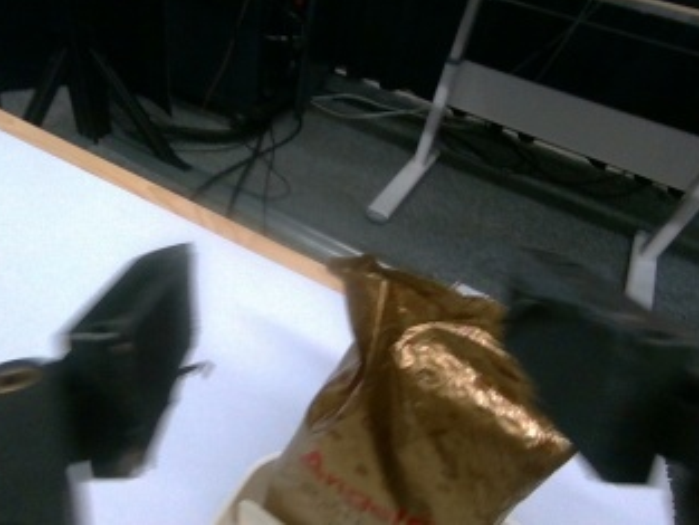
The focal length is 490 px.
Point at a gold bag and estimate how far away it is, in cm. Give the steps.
Position in the image: (425, 445)
Opposite edges: (322, 388), (567, 457)
Size in the image = sqrt((567 - 322)^2 + (457 - 388)^2) = 255 px
Actual size: about 7.9 cm
Depth = focal length * actual size / size in the image = 490 * 7.9 / 255 = 15.2 cm
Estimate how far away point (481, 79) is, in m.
1.450
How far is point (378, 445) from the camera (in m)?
0.166
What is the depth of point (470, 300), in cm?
15.5
